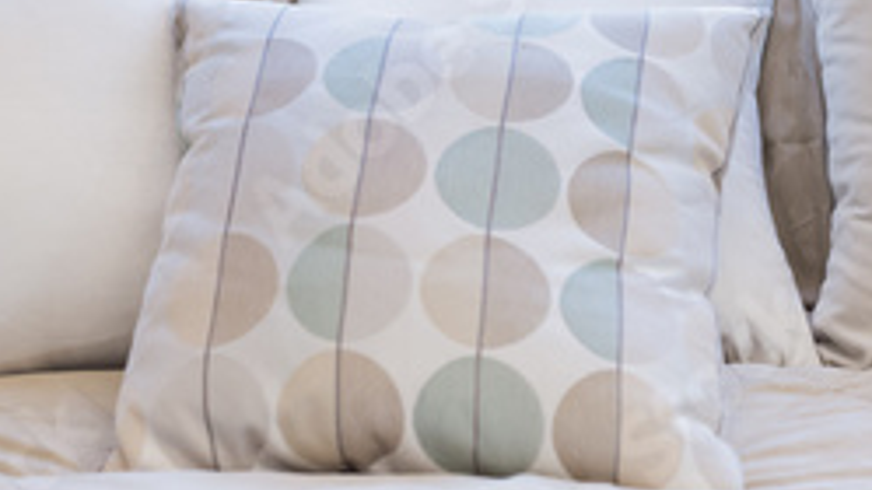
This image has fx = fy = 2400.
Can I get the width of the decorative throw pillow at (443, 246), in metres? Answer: around 0.44 m
